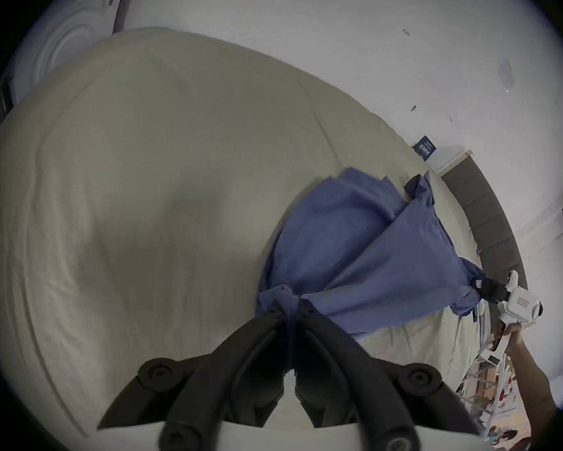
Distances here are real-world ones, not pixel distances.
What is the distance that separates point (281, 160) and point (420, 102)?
3.436 ft

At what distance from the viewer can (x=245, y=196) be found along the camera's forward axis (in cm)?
16.4

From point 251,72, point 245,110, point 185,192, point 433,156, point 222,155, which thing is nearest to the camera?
point 185,192

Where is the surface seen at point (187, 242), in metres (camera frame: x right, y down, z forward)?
(-0.069, 0.012, 0.123)

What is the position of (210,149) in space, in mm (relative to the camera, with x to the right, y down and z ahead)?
(-74, -78, 170)

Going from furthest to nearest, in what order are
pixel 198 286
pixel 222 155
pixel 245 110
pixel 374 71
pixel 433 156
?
1. pixel 433 156
2. pixel 374 71
3. pixel 245 110
4. pixel 222 155
5. pixel 198 286

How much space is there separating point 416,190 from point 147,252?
1.668 feet

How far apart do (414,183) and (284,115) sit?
0.35 metres

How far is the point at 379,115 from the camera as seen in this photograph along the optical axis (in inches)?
30.51

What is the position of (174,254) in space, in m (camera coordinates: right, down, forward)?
(-0.076, 0.021, 0.115)

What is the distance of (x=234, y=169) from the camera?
17.1cm

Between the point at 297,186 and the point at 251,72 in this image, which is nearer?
the point at 297,186

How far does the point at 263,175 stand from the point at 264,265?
0.310 ft

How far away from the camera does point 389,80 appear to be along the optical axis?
0.60 meters

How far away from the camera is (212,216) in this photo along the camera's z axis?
0.14 meters

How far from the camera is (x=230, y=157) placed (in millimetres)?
176

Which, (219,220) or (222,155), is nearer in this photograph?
(219,220)

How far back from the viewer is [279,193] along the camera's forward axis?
18.2 centimetres

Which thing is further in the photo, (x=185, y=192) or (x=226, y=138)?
(x=226, y=138)

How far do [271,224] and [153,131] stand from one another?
162 mm

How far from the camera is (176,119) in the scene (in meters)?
0.17

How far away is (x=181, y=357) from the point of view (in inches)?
3.41

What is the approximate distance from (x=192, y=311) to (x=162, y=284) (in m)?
0.03
